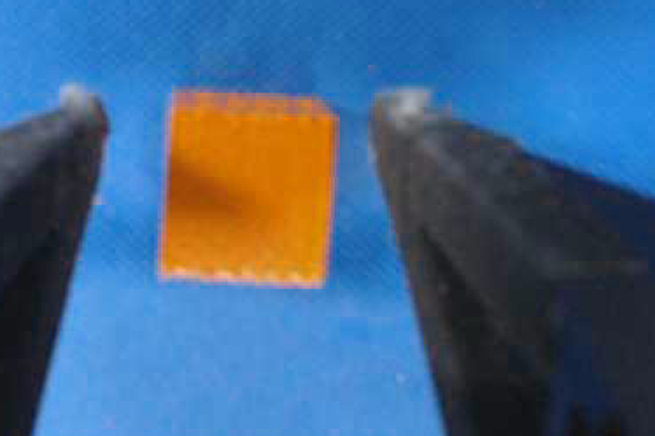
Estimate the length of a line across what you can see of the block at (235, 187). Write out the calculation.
True size ≈ 2.5 cm
Edge pixels: (163, 183), (334, 194)
Size in the image = sqrt((334 - 163)^2 + (194 - 183)^2) = 171 px
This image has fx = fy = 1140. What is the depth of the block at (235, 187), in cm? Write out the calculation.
Distance = focal length * true size / size in the image = 1140 * 2.5 / 171 = 16.7 cm
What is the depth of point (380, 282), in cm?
19.5
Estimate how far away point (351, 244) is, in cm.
19.4
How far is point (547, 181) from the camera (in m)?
0.113
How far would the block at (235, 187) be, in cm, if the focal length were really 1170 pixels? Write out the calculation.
Distance = focal length * true size / size in the image = 1170 * 2.5 / 171 = 17.1 cm
